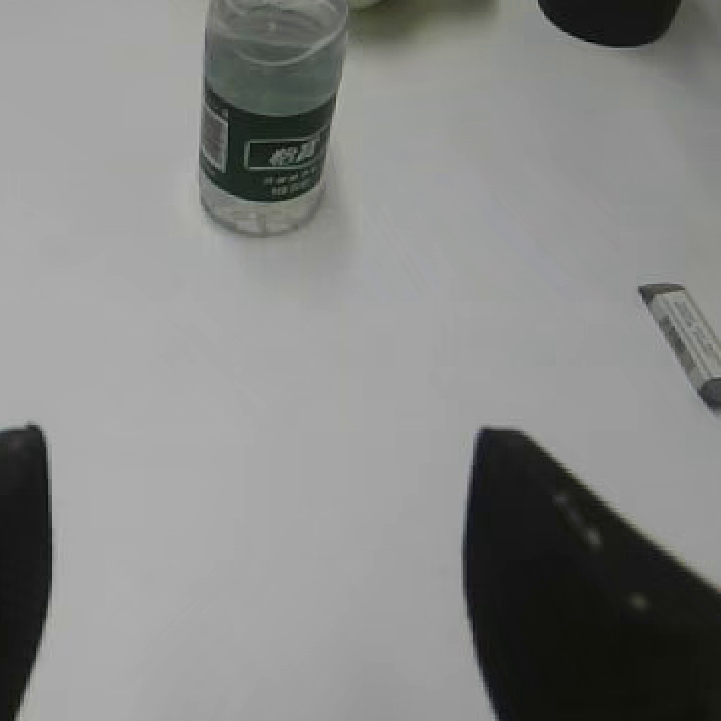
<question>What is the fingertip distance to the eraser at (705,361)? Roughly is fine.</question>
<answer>35 centimetres</answer>
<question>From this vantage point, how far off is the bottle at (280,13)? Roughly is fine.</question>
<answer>38 centimetres</answer>
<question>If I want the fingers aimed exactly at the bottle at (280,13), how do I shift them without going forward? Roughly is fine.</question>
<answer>right 1 centimetre, up 2 centimetres</answer>
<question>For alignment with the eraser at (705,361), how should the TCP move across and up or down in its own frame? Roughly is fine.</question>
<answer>right 19 centimetres, then down 12 centimetres</answer>
